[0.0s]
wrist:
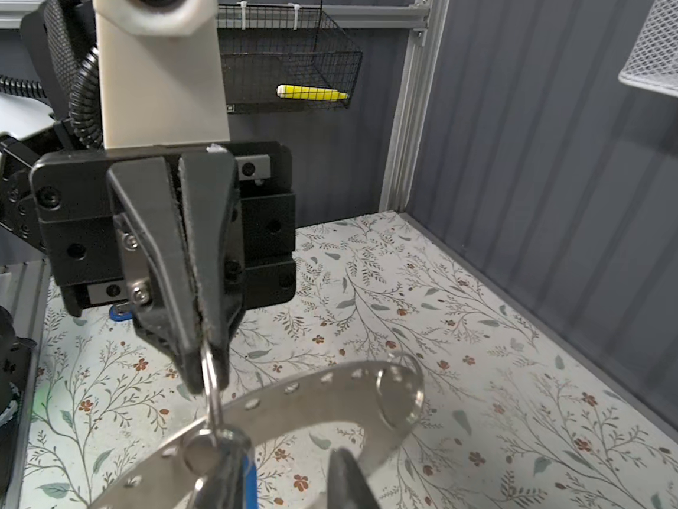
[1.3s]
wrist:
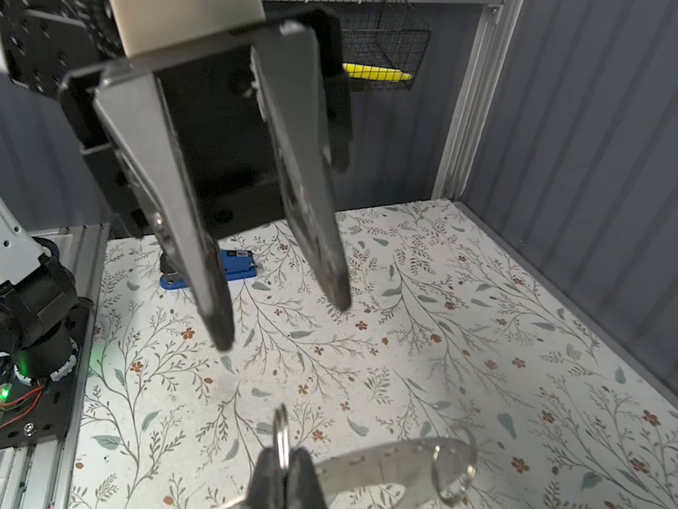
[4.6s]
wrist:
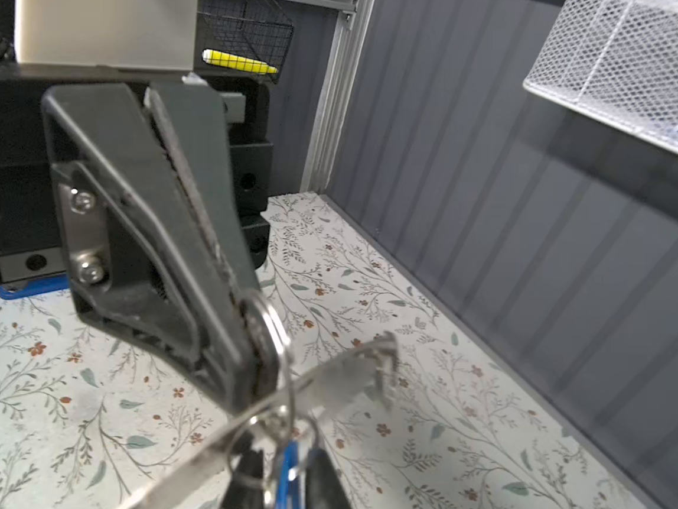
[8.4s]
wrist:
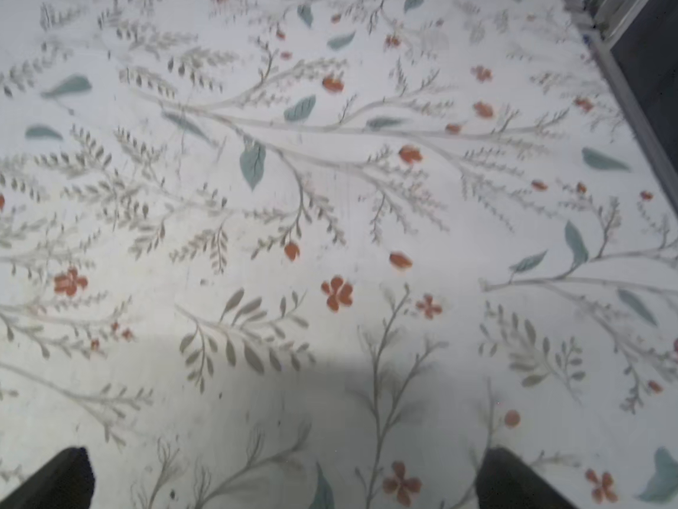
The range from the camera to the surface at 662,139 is 14.9 inches.
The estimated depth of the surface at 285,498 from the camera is 6.0 inches.
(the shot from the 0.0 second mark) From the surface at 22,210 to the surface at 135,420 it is 12.2 inches.
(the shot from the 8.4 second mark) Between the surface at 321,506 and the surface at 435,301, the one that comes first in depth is the surface at 321,506.
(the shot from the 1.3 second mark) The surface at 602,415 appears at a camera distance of 21.0 inches.
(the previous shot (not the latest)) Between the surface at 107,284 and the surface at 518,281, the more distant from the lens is the surface at 518,281.
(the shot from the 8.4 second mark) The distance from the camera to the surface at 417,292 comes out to 8.2 inches.
